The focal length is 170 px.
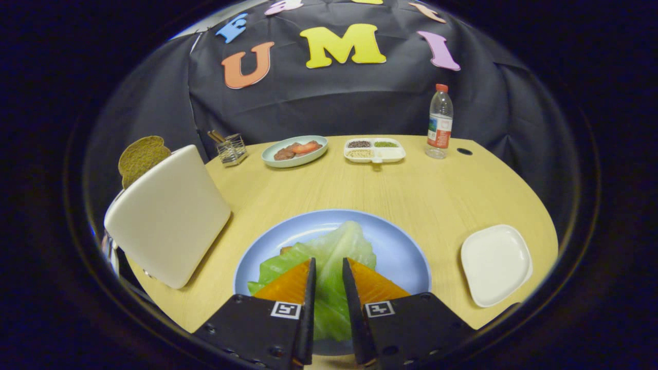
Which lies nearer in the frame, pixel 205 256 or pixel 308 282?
pixel 308 282

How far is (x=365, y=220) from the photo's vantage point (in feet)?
0.67

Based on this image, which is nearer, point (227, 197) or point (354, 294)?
point (354, 294)

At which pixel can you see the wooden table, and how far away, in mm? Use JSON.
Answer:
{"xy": [411, 190], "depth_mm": 287}

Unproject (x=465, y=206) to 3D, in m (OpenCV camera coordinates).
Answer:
(0.238, 0.037, 0.226)

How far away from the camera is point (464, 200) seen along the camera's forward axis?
0.24 m

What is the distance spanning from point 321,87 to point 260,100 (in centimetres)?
29.3

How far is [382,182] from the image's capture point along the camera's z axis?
0.32m

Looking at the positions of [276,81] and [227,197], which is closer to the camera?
[227,197]

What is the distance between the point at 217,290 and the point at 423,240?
28.9 cm

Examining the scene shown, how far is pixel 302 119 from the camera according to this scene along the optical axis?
672 mm

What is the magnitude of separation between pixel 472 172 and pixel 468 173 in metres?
0.02

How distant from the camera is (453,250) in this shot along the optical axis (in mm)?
162

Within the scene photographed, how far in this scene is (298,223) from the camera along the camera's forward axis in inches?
8.66

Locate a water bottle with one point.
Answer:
(439, 122)

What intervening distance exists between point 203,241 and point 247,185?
21.1cm

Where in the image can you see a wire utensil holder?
[231,149]

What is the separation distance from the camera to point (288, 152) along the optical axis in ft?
1.50

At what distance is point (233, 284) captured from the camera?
119 mm

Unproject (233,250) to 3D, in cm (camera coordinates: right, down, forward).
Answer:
(-15.0, 10.5, 19.8)
